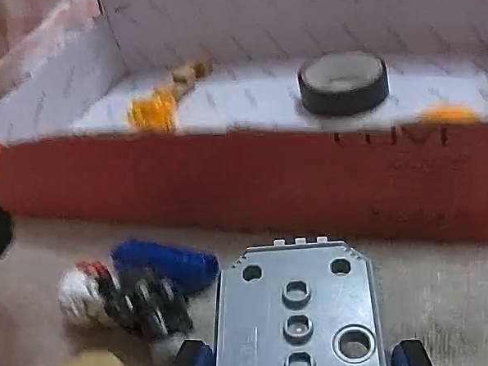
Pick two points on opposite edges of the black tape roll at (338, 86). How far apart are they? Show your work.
Actual size ≈ 4.6 cm
Edges: (299, 88), (388, 80)
Apparent size = √((388 - 299)² + (88 - 80)²) = 89 px
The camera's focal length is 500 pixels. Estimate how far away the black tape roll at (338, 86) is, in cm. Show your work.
Distance = focal length · actual size / apparent size = 500 · 4.6 / 89 = 25.8 cm
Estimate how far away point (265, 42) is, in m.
0.322
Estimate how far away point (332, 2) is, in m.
0.291
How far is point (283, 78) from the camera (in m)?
0.299
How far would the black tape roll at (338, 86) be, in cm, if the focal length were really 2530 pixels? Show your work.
Distance = focal length · actual size / apparent size = 2530 · 4.6 / 89 = 130.8 cm
